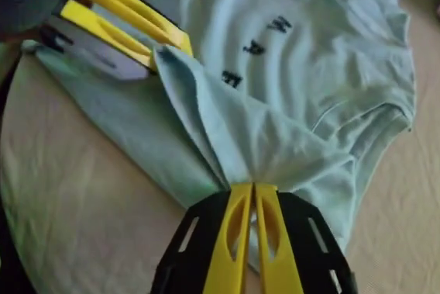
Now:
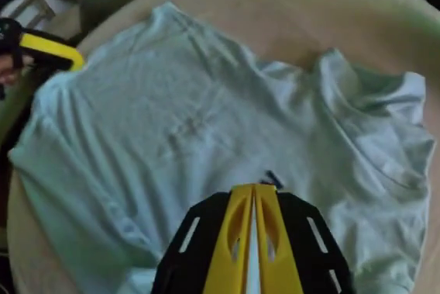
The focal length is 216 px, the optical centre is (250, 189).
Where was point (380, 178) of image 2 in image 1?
[369, 32]
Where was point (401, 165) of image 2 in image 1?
[384, 31]
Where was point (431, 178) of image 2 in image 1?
[411, 44]
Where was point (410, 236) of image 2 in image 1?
[402, 75]
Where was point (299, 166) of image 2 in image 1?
[303, 15]
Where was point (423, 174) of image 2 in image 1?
[403, 38]
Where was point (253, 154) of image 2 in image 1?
[265, 7]
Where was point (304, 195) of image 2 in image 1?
[309, 31]
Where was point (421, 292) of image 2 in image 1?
[423, 126]
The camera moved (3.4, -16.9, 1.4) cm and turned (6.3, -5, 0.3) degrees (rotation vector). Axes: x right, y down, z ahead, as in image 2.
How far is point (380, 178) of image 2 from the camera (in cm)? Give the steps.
Match in image 1: (369, 32)
Lens distortion: too large to triangulate
Depth ≈ 20.4 cm
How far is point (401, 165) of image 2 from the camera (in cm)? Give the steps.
Match in image 1: (384, 31)
Lens distortion: too large to triangulate
Depth ≈ 20.7 cm
